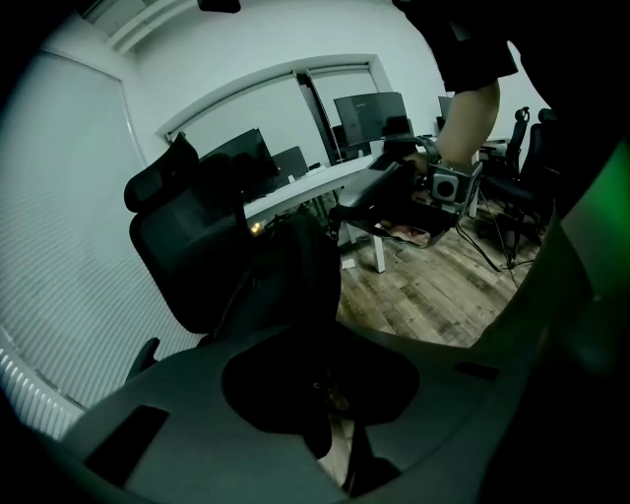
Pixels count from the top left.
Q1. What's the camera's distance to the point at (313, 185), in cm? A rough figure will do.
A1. 70

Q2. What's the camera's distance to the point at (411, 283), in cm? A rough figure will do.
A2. 91

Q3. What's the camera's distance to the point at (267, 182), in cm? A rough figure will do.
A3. 111

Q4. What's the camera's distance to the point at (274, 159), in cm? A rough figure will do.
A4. 109

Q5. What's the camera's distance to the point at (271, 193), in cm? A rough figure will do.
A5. 110

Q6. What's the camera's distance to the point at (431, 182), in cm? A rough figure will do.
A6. 12

